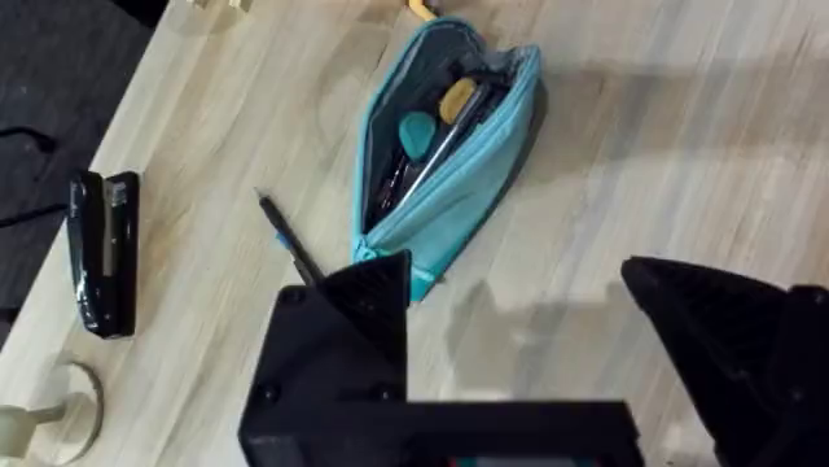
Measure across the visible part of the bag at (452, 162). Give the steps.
True span: about 11.9 cm
Endpoints: (364, 121), (504, 187)
Span in the image = sqrt((504 - 364)^2 + (187 - 121)^2) = 155 px
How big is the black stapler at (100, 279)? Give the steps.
True span: about 16.5 cm
Endpoints: (99, 335), (104, 179)
Span in the image = sqrt((104 - 99)^2 + (335 - 179)^2) = 156 px
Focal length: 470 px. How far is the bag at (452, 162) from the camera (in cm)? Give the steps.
Depth = focal length * true span / span in the image = 470 * 11.9 / 155 = 36.1 cm
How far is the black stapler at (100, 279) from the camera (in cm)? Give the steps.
Depth = focal length * true span / span in the image = 470 * 16.5 / 156 = 49.7 cm
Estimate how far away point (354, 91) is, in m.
0.475
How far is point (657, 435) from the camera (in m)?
0.333
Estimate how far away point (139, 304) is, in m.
0.506
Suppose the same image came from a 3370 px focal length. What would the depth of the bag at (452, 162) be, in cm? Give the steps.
Depth = focal length * true span / span in the image = 3370 * 11.9 / 155 = 258.7 cm
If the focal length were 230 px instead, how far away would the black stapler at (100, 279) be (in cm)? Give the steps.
Depth = focal length * true span / span in the image = 230 * 16.5 / 156 = 24.3 cm
